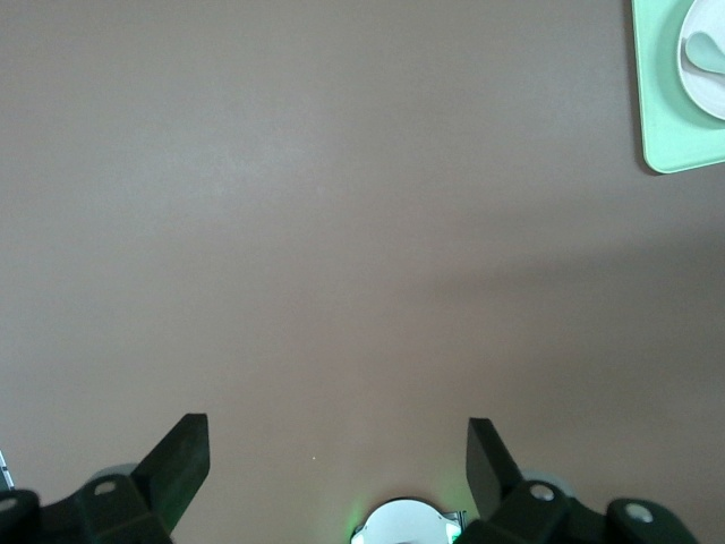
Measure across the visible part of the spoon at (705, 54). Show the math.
Actual size ≈ 4.5 cm
Edge pixels: (705, 33), (705, 70)
Size in the image = 70 - 33 = 37 px
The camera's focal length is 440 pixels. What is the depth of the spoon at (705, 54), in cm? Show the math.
Distance from the camera = focal length · actual size / size in the image = 440 · 4.5 / 37 = 53.5 cm
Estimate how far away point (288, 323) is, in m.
0.675
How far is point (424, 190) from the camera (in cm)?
62.9
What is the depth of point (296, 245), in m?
0.650
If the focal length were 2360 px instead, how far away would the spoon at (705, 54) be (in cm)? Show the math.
Distance from the camera = focal length · actual size / size in the image = 2360 · 4.5 / 37 = 287.0 cm
